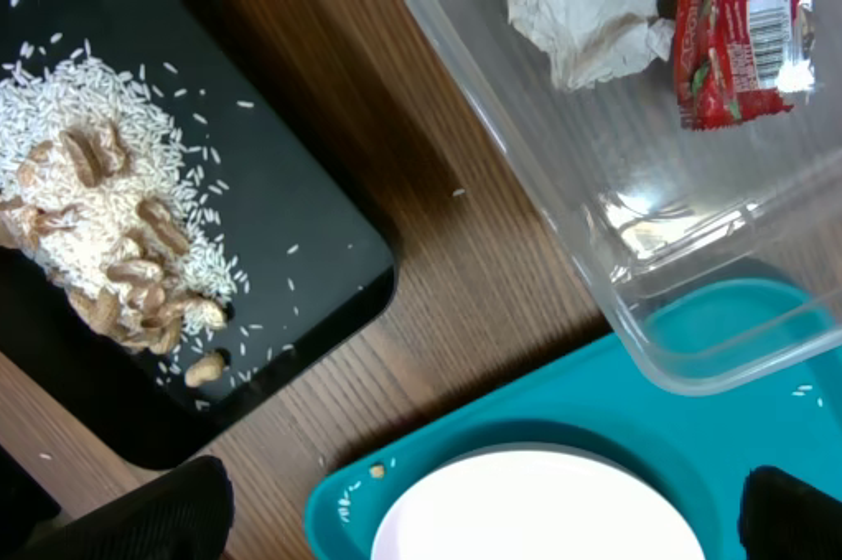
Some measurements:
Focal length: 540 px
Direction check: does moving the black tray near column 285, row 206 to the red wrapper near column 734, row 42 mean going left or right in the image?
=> right
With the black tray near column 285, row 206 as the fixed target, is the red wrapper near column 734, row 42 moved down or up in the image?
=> down
